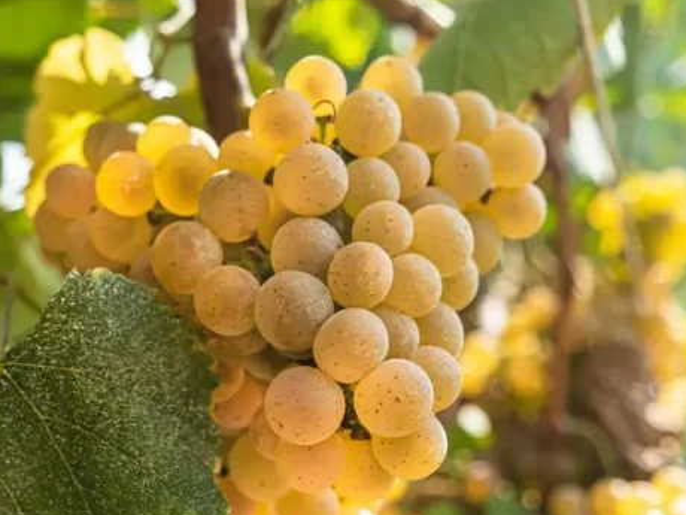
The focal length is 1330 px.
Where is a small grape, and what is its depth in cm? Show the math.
Position in the image: (304, 405)
Edges: (267, 388), (340, 423)
Span in pixels = sqrt((340 - 267)**2 + (423 - 388)**2) = 81 px
True span ~ 1.4 cm
Depth = focal length * true span / span in pixels = 1330 * 1.4 / 81 = 23.0 cm
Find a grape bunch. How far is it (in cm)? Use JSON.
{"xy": [312, 285], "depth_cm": 24.5}
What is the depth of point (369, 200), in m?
0.265
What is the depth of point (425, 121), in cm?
28.0
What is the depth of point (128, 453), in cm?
24.8
